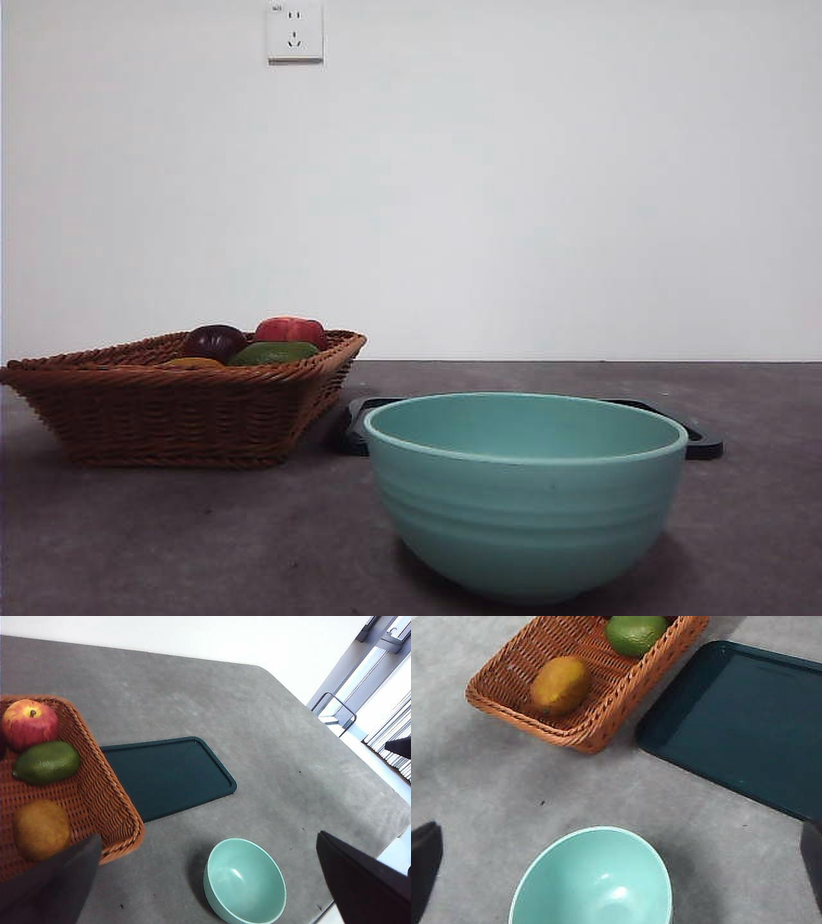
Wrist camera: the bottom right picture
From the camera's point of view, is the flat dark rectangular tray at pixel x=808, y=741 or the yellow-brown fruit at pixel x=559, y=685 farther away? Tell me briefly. the yellow-brown fruit
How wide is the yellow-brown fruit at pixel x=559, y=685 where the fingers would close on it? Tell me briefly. Somewhere near 5.9 centimetres.
